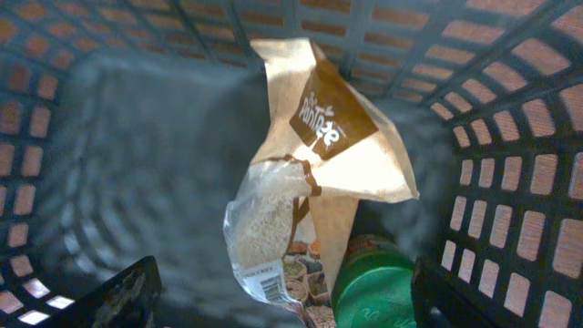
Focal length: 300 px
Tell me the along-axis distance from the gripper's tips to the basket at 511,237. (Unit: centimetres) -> Approx. 7.5 centimetres.
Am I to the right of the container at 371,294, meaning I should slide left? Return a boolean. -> False
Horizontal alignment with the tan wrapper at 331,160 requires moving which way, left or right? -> Should be right.
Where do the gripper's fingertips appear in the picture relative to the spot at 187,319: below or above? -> In the picture, the gripper's fingertips are above the spot at 187,319.
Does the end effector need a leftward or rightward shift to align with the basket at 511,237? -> Should be right.
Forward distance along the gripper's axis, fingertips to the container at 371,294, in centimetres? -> The container at 371,294: 6.0 centimetres.
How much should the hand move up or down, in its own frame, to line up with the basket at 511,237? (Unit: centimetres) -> Go 4.6 centimetres down.
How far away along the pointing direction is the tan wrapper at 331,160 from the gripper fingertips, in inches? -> 3.5 inches or so.
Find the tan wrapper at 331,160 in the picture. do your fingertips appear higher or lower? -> The fingertips are lower in the picture.
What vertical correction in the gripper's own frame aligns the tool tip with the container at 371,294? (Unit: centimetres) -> Shift 7.8 centimetres down.
